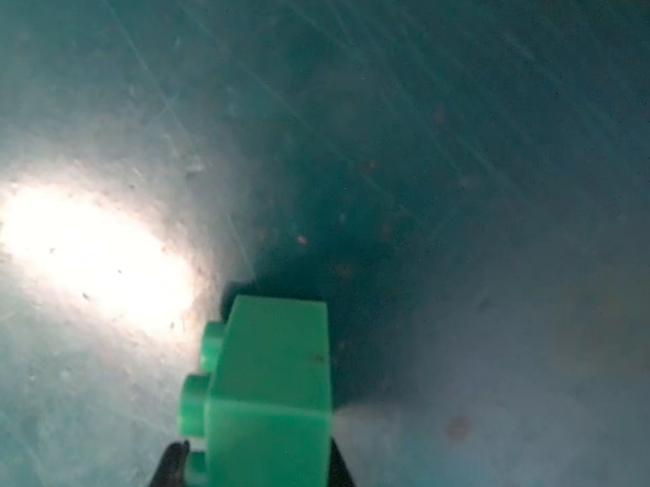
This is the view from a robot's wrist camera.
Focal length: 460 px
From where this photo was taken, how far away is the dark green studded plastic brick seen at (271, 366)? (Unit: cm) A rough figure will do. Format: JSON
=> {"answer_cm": 7}
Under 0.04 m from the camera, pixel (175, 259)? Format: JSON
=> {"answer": false}
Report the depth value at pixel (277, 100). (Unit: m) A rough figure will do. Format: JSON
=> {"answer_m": 0.08}
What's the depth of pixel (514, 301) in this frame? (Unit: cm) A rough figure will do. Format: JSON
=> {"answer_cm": 10}
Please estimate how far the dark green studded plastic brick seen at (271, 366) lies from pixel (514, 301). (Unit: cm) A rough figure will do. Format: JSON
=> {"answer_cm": 5}
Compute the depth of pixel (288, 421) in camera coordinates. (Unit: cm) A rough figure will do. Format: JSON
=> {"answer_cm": 7}
